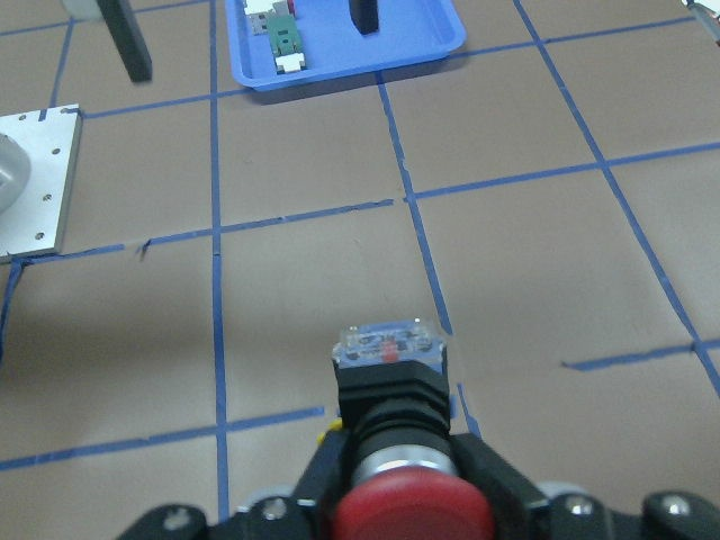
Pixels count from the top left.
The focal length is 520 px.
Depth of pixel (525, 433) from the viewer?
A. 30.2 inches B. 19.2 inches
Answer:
B
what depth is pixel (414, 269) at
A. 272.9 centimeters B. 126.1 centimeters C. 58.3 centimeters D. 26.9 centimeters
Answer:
C
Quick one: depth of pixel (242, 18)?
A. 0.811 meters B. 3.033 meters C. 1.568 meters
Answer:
A
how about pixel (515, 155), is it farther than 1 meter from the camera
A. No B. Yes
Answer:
A
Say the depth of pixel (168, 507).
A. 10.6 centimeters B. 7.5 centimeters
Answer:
A
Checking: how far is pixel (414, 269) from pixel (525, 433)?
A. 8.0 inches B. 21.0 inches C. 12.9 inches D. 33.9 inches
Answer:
A
